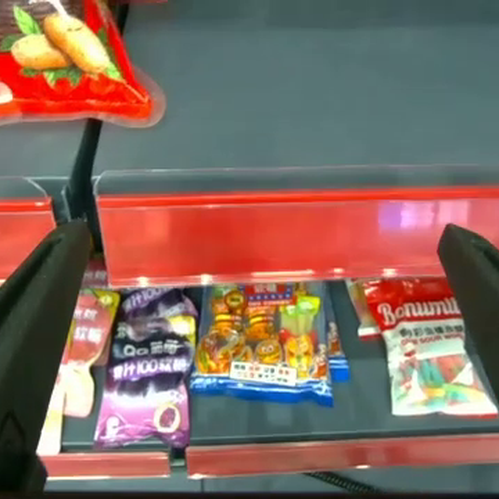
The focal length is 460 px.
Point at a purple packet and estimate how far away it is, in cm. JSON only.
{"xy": [143, 413], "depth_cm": 47.5}
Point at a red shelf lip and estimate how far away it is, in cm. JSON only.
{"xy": [488, 448], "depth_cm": 47.9}
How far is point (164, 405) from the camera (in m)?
0.476
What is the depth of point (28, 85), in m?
0.188
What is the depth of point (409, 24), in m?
0.254
